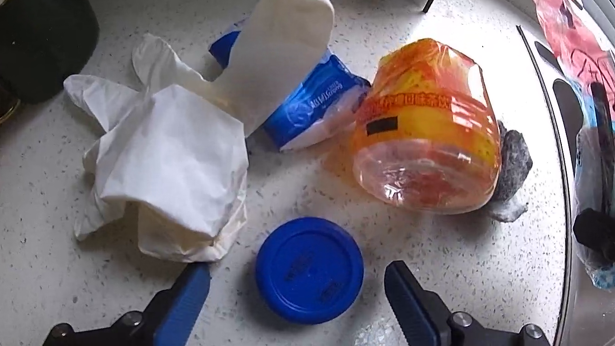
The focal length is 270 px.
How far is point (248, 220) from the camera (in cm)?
13.0
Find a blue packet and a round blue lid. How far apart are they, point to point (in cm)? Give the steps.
Blue packet: at (322, 106), depth ≈ 12.4 cm
Round blue lid: at (309, 265), depth ≈ 11.2 cm
Gap across the image ≈ 7.1 cm
Depth gap = 12.4 - 11.2 = 1.2 cm
Distance = √(gap across the image² + depth gap²) = √(7.1² + 1.2²) = 7.2 cm
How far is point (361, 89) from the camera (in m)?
0.12
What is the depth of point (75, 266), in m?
0.11
